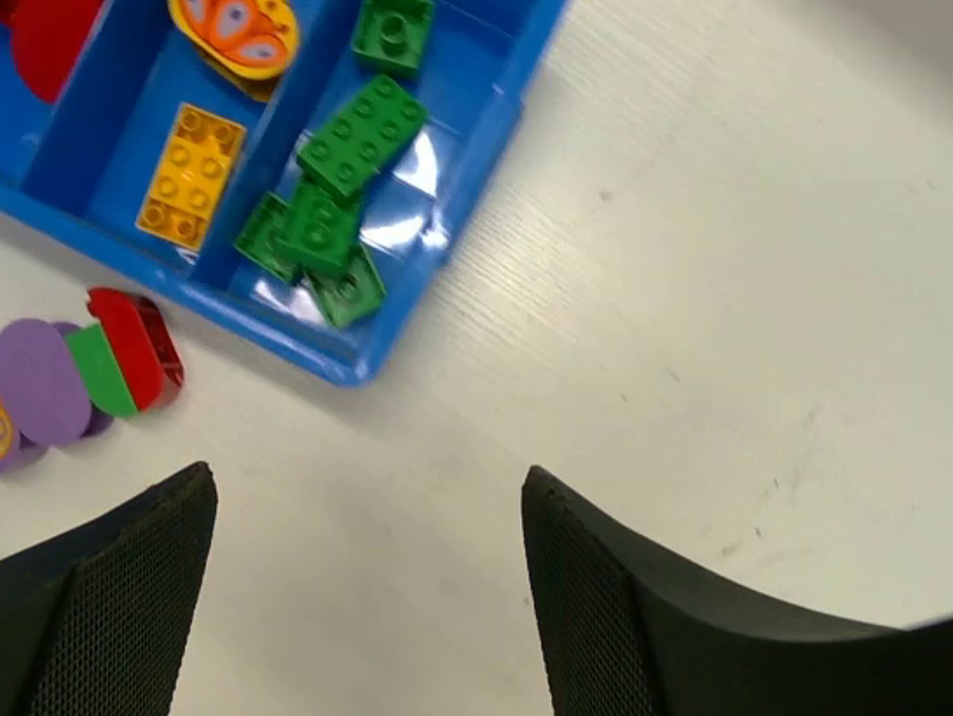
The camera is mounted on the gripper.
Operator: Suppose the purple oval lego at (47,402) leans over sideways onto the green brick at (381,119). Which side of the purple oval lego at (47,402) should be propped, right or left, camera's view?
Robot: right
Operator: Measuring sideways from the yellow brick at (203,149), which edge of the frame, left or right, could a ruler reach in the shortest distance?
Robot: left
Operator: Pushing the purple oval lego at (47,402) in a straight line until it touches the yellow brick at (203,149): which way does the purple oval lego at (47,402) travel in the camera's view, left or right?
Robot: right
